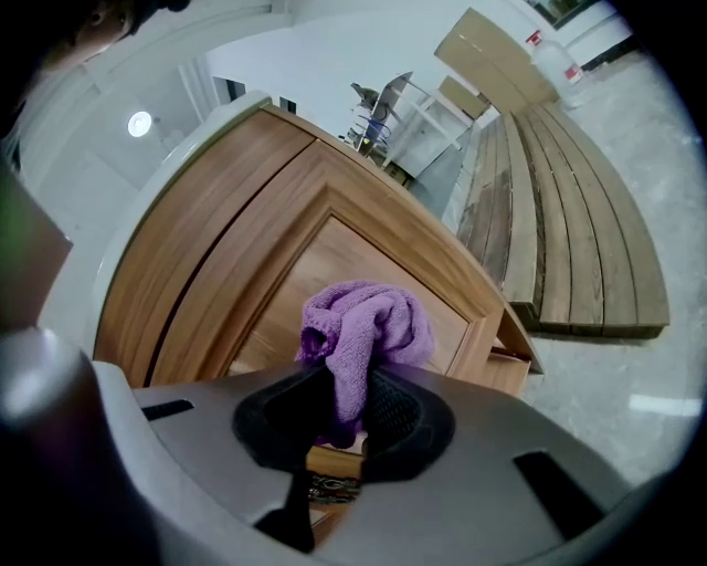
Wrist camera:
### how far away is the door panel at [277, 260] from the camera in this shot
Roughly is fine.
about 11 cm

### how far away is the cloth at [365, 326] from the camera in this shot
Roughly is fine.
about 9 cm

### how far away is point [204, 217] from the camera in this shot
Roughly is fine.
about 9 cm

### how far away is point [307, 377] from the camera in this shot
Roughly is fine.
about 7 cm

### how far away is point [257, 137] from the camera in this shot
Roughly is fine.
about 11 cm

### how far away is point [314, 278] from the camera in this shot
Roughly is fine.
about 12 cm

